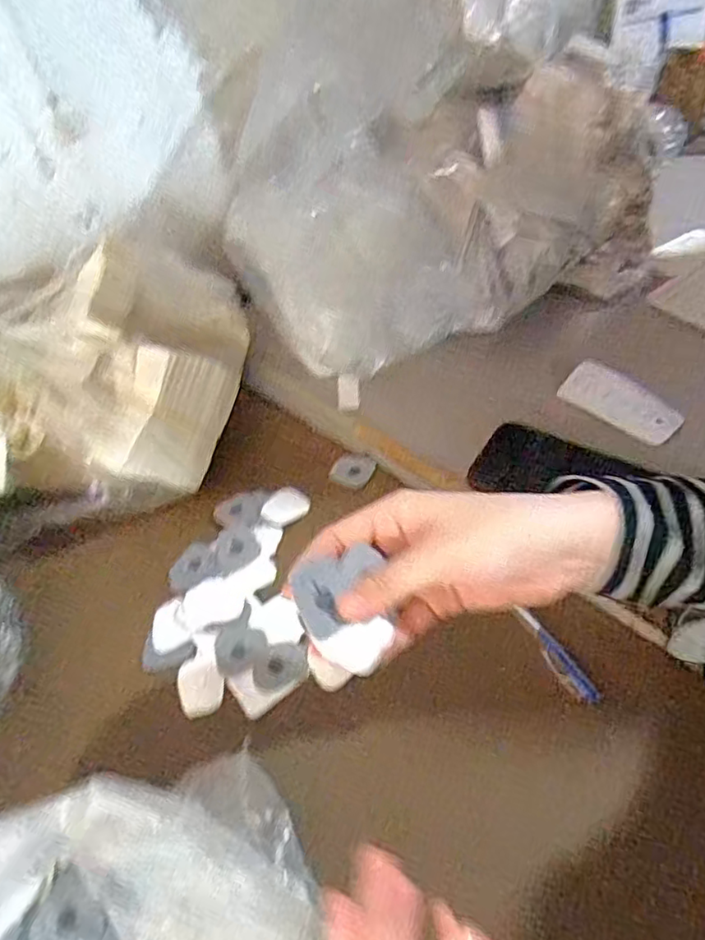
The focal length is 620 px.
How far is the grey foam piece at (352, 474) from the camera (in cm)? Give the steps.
Edges: (334, 462), (371, 479)
True size ≈ 3.6 cm
Size in the image = sqrt((371 - 334)^2 + (479 - 462)^2) = 41 px
Depth = focal length * true size / size in the image = 620 * 3.6 / 41 = 54.4 cm
